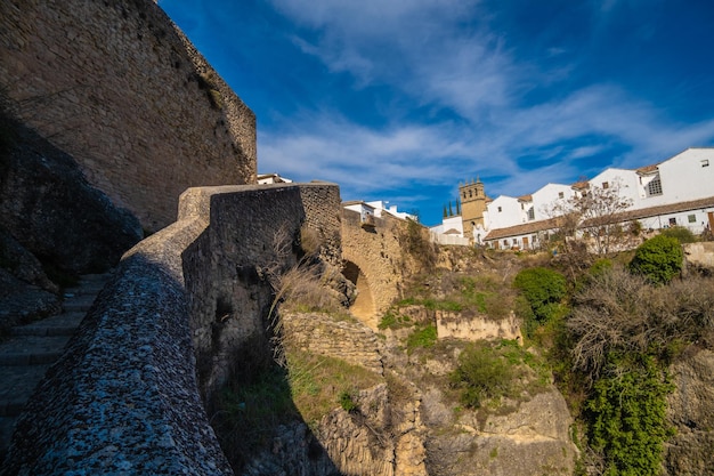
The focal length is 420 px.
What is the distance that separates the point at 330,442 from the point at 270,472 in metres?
1.38

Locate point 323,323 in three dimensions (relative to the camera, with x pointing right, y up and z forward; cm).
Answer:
(-64, -163, 800)

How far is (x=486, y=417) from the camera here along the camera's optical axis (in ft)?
51.8

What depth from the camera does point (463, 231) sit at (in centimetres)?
5241

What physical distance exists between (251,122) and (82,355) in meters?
14.3

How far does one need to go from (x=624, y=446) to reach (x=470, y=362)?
18.4 ft

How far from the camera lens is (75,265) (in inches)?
207

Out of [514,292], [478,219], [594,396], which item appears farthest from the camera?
[478,219]

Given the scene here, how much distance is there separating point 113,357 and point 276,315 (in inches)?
232

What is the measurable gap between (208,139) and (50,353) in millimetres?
9833

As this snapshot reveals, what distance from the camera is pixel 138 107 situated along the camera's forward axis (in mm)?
9320

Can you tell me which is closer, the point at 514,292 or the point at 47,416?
the point at 47,416

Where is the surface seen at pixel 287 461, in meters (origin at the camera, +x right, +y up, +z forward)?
(-0.82, -2.64, 4.97)

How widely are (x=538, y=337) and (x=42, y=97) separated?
1911 cm

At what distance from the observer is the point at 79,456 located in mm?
1302

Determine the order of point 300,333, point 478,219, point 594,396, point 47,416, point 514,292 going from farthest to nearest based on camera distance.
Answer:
point 478,219
point 514,292
point 594,396
point 300,333
point 47,416

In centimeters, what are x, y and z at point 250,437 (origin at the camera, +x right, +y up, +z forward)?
(-118, -221, 465)

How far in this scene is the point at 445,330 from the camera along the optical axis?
1920 centimetres

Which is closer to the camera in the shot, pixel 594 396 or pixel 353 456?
pixel 353 456

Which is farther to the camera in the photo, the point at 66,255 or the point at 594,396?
the point at 594,396

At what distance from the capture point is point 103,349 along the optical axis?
1.88 m

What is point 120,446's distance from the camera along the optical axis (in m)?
1.36

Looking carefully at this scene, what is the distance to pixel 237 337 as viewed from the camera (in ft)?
20.7
